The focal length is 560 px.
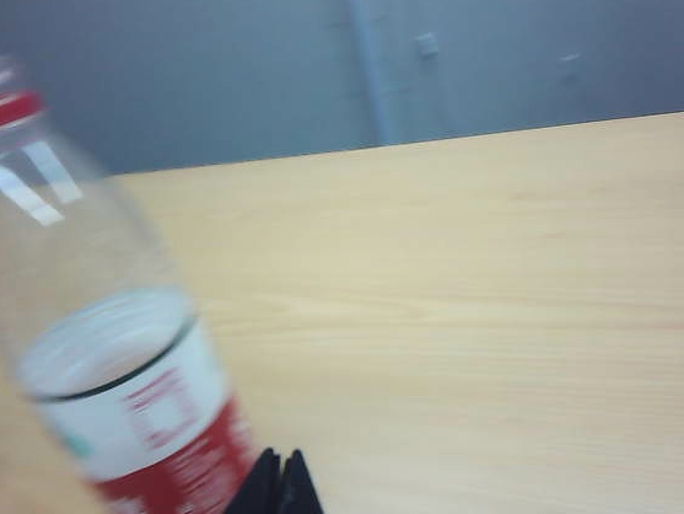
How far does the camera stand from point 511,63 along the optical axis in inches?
68.49

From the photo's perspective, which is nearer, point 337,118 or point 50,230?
point 50,230

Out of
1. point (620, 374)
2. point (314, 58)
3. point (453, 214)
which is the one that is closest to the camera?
point (620, 374)

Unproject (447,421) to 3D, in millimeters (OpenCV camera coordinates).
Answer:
(57, 89, 304)

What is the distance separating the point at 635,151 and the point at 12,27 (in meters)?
2.31

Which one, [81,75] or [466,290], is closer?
[466,290]

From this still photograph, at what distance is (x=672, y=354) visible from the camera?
311mm

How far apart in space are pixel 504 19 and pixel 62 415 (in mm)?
1779

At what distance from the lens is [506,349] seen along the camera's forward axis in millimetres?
343

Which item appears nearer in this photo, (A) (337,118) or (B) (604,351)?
(B) (604,351)

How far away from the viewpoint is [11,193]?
0.18 m

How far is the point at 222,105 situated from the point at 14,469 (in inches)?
74.18

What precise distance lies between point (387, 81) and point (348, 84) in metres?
0.14

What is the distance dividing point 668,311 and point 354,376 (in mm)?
195

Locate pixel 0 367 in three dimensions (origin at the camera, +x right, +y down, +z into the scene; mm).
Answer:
(-282, 91, 461)

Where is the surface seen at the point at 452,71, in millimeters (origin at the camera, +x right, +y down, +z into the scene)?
(357, -598, 1813)

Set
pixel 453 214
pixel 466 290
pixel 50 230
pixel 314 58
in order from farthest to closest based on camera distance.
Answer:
pixel 314 58 > pixel 453 214 > pixel 466 290 > pixel 50 230

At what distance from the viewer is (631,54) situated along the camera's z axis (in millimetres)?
1625

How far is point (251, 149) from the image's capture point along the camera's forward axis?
216.6 cm

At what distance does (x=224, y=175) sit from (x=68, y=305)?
24.88 inches

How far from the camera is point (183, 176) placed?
837mm

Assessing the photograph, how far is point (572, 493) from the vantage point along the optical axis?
0.826ft

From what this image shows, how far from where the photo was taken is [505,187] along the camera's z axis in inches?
21.54
